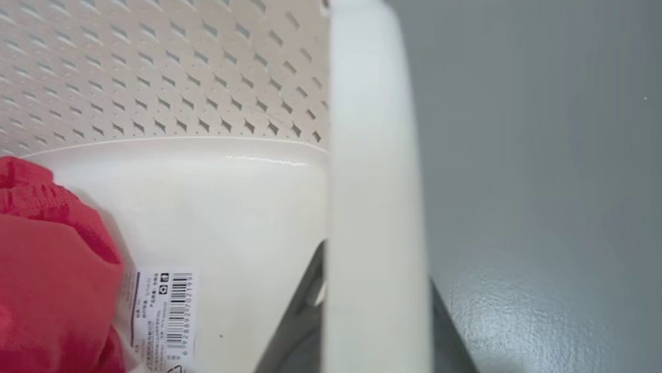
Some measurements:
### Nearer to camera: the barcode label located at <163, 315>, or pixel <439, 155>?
barcode label located at <163, 315>

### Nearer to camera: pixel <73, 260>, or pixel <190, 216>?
pixel <73, 260>

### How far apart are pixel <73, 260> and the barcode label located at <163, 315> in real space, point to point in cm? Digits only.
5

